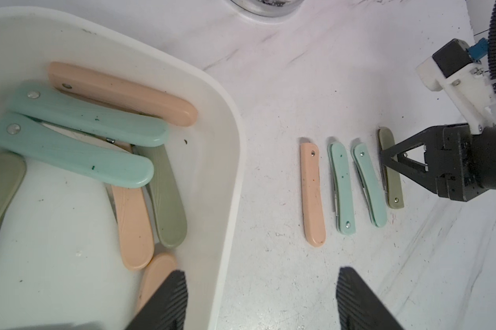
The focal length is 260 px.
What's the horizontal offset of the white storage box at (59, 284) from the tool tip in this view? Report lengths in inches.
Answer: Left 4.8 inches
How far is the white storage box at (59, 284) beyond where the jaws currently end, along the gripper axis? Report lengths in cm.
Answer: 4.6 centimetres
